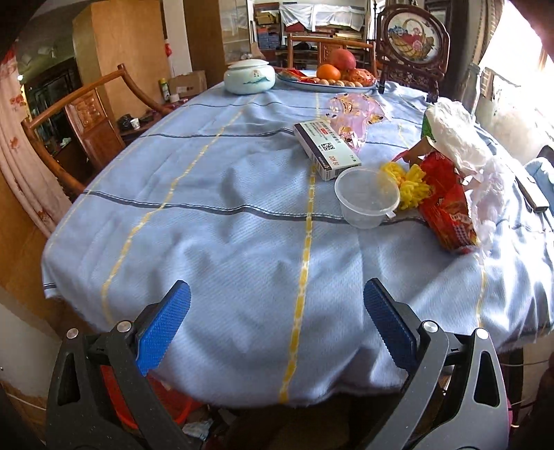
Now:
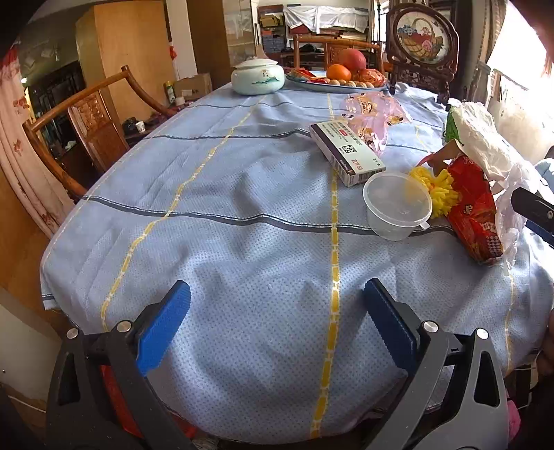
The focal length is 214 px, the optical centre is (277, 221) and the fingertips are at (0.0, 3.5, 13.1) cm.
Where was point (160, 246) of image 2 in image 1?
[156, 233]
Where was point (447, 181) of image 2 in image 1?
[418, 175]
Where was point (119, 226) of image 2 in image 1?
[119, 217]
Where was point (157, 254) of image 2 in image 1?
[153, 240]
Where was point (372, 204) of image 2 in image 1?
[342, 196]
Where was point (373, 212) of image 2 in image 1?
[342, 202]
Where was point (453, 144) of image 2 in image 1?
[425, 141]
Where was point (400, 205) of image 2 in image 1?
[370, 196]
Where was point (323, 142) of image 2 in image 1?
[304, 140]
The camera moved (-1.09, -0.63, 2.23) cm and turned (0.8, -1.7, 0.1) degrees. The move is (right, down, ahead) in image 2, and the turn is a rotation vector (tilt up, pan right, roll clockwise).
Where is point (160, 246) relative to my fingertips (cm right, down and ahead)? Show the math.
In image 1: (156, 233)
Lens distortion: too large to triangulate
Depth by eye ≈ 14.8 cm
Right of the camera ≈ -9.1 cm
Down from the camera ≈ 1.9 cm
Offset = (right, down, depth) − fingertips = (-9.1, 1.9, 14.8) − (0.0, 3.5, 13.1) = (-9.1, -1.6, 1.7) cm
Is that point where the fingertips would close? no
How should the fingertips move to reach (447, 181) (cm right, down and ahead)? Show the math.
In image 1: (418, 175)
Lens distortion: too large to triangulate
Depth by eye ≈ 13.8 cm
Right of the camera ≈ 14.6 cm
Down from the camera ≈ -3.5 cm
Offset = (right, down, depth) − fingertips = (14.6, -3.5, 13.8) − (0.0, 3.5, 13.1) = (14.6, -7.0, 0.7) cm
Is that point where the fingertips would close? no
